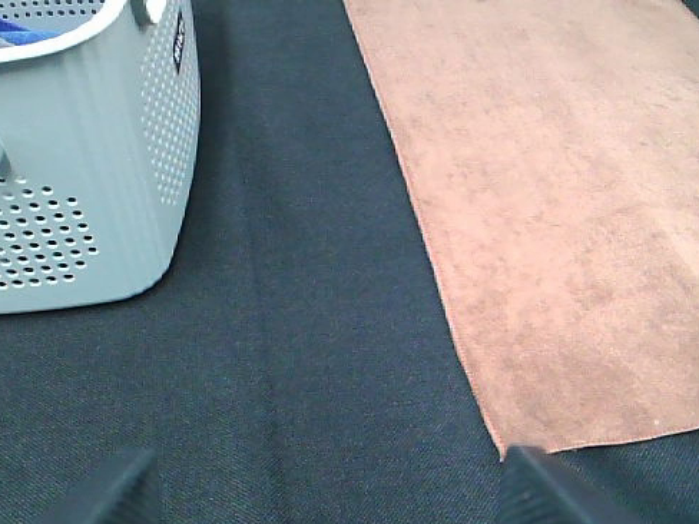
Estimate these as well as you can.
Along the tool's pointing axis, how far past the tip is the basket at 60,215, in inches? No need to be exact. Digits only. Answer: 11
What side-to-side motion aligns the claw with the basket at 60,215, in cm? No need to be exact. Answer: left by 14
